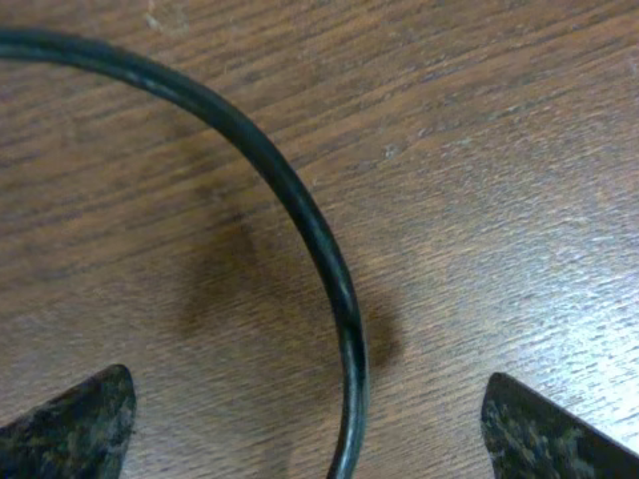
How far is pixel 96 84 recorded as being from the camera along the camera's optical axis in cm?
11.0

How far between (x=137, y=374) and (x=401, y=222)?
3.23 inches

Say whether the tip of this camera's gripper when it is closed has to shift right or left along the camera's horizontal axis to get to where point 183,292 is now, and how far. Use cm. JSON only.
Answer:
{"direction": "left", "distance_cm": 3.5}

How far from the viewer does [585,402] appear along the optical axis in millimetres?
123

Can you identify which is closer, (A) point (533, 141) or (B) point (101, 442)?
(B) point (101, 442)

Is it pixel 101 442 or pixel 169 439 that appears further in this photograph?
pixel 169 439

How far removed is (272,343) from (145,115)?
0.226 feet

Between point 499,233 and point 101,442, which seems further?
point 499,233

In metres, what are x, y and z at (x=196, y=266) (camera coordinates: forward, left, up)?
(0.115, 0.033, -0.007)

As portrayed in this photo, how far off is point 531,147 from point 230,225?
3.30 inches

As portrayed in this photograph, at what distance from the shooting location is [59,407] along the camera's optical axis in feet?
0.231

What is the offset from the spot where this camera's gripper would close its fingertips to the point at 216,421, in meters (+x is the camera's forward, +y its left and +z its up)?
(0.023, 0.027, -0.016)

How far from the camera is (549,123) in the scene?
0.383 feet

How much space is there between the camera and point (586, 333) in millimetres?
122

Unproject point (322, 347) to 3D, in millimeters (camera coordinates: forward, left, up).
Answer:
(118, -1, -30)

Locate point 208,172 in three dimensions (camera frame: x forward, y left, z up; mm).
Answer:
(113, 29, 18)

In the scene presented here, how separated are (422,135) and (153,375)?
0.319 feet

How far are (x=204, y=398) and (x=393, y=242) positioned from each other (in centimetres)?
6.7

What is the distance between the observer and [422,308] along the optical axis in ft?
0.390

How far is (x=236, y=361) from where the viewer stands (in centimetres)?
11.7

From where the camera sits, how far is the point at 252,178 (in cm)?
11.4

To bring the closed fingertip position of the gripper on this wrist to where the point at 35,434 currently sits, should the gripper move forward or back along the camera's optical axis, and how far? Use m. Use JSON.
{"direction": "back", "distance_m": 0.033}

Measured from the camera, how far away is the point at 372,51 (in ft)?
0.370

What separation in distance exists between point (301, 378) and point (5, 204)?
3.55 inches

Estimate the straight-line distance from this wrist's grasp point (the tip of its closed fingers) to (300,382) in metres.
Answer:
0.024
